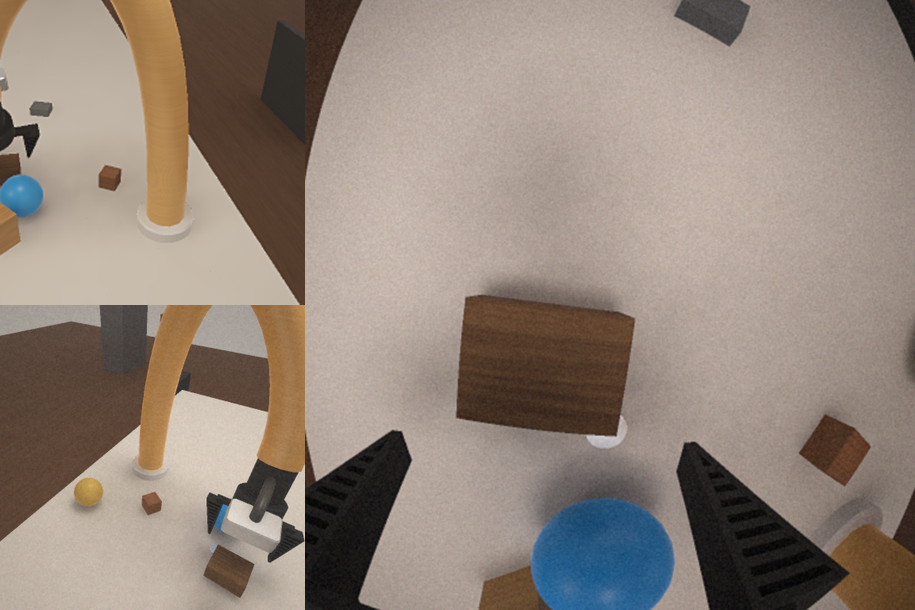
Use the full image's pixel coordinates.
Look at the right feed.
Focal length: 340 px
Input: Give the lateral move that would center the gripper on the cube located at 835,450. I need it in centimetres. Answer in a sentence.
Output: The left-right offset of the cube located at 835,450 with respect to the end effector is 16.1 centimetres right.
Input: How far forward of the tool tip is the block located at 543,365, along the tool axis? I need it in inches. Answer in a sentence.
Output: The along-axis distance from the fingertips to the block located at 543,365 works out to 1.1 inches.
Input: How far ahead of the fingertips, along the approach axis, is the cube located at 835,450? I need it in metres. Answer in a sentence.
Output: The cube located at 835,450 lies ahead of the gripper tips, along the gripper axis, by 0.028 metres.
